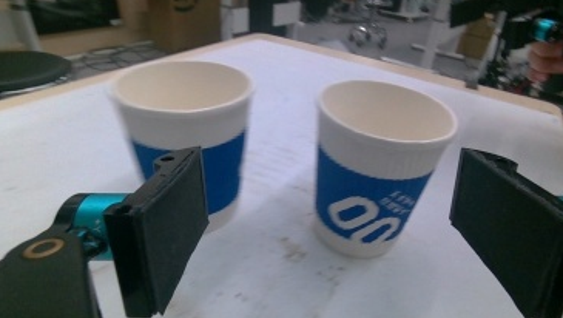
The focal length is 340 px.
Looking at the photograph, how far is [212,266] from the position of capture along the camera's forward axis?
0.20 meters

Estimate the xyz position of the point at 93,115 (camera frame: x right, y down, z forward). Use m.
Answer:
(-0.189, -0.044, 0.346)

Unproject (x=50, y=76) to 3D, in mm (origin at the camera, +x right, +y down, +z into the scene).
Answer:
(-653, -233, 980)

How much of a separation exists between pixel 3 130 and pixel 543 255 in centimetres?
39.2

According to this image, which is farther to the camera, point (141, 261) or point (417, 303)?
point (417, 303)

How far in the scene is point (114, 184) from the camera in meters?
0.26

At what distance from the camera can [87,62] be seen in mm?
2308

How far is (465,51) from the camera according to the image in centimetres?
304.8

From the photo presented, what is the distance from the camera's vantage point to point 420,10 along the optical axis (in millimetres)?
4796

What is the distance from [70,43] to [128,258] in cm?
282.5

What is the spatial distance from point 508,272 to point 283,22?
2.67 meters

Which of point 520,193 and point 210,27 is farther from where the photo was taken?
point 210,27

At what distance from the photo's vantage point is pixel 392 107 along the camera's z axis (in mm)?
204

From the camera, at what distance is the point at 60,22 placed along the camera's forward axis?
2.29m

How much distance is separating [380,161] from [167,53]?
268.3 cm

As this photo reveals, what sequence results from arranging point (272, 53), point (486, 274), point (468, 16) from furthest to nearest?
point (272, 53), point (468, 16), point (486, 274)

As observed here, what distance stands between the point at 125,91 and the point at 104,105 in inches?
7.93

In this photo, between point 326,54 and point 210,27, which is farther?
point 210,27

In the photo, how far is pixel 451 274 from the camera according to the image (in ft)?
0.66

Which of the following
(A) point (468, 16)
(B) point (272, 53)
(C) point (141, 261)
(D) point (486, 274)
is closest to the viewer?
(C) point (141, 261)

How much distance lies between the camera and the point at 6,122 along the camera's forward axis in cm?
32.2

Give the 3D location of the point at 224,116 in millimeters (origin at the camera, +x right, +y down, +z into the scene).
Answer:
(-29, -22, 174)

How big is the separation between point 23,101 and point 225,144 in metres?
0.30
